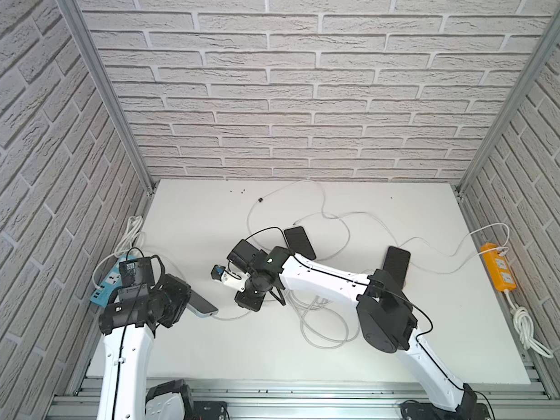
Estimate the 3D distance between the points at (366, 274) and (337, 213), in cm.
56.3
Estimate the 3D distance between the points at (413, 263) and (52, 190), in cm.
98.6
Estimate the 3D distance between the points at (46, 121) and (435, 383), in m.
0.981
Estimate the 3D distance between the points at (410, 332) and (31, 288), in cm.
77.6
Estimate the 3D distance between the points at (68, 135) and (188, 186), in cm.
46.8
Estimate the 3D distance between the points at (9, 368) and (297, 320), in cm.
62.8
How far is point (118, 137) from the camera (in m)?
1.056
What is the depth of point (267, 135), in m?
1.092
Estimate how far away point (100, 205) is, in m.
0.952
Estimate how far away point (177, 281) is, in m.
0.710
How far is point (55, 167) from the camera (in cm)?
76.2
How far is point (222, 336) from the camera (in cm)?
90.0
